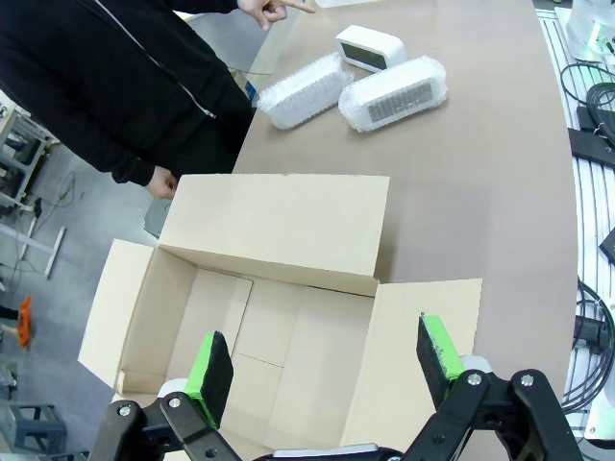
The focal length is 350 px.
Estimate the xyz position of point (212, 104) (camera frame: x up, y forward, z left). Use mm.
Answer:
(322, 796, 231)

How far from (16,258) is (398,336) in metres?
4.47

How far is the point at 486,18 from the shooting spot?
560 millimetres

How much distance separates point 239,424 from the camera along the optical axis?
18.06 inches

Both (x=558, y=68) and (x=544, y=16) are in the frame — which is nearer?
(x=558, y=68)

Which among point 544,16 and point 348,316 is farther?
point 544,16

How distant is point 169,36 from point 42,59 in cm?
28.5

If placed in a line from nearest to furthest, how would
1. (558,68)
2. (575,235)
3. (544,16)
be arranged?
(575,235)
(558,68)
(544,16)

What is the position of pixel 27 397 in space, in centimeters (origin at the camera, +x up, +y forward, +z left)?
(-149.2, 217.0, 255.7)

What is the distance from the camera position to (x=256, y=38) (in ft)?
8.17

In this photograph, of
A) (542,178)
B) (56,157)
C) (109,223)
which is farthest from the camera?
(56,157)

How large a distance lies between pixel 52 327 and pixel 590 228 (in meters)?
3.31

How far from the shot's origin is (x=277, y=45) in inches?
91.91

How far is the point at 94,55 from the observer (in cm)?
52.9

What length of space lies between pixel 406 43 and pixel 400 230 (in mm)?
409

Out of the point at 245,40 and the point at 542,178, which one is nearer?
the point at 542,178

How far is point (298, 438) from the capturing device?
0.42 m

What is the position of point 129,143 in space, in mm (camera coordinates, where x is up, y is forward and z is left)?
(207, 702, 404)

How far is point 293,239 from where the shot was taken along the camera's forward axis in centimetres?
41.6

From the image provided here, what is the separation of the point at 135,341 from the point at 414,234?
0.45 metres

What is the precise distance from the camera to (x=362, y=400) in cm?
31.9

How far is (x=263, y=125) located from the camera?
672 mm

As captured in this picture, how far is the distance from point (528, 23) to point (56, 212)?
3.89 meters
